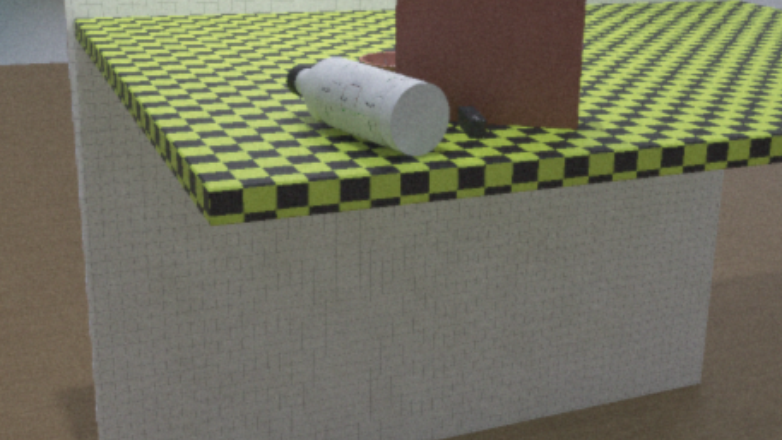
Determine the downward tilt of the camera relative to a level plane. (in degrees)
19 degrees

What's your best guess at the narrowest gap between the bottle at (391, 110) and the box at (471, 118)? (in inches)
1.6 inches

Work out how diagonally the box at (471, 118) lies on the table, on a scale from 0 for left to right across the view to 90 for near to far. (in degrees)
82 degrees

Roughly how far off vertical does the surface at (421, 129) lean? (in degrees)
0 degrees

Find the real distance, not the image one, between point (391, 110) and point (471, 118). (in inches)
4.2 inches

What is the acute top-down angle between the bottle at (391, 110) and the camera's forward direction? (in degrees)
37 degrees

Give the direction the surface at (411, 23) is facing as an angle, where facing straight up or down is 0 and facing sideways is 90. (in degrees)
90 degrees

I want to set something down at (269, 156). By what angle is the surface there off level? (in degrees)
0 degrees

